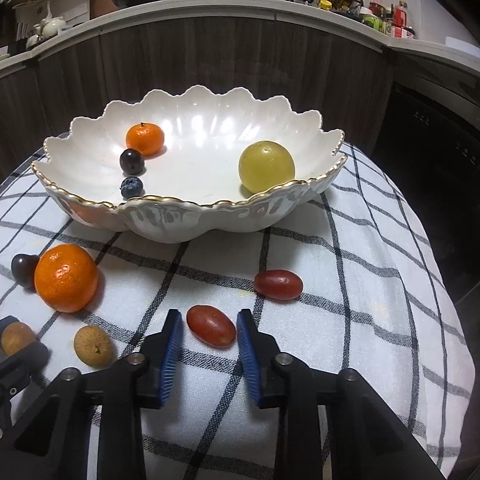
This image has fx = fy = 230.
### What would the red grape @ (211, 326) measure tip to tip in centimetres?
3.0 centimeters

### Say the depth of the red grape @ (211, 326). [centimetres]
11.2 centimeters

